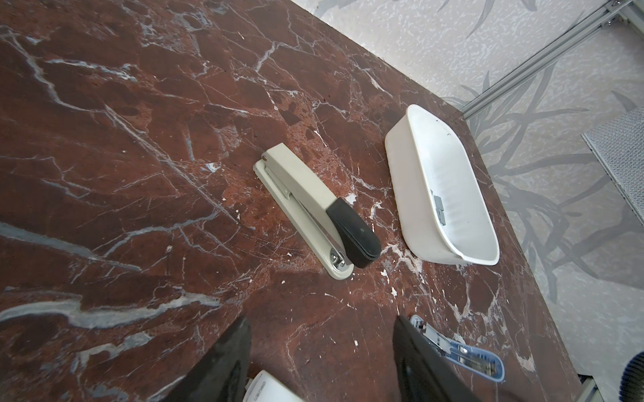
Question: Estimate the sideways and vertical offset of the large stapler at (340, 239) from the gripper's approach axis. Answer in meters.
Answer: It's 0.021 m right and 0.041 m down in the gripper's frame.

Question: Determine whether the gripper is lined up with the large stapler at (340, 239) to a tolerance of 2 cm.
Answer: No

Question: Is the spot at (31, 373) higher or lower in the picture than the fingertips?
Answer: In the picture, the spot at (31, 373) appears lower than the fingertips.

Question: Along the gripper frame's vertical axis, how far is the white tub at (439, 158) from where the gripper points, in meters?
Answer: In the gripper frame, the vertical correction needed to align with the white tub at (439, 158) is 0.046 m down.

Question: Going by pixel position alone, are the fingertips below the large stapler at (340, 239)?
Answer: Yes.

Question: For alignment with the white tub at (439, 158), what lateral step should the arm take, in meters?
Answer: Probably 0.242 m right.

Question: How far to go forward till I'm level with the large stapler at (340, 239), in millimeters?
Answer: It's 116 mm.

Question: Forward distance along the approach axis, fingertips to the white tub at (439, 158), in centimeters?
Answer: 37.5 cm ahead.

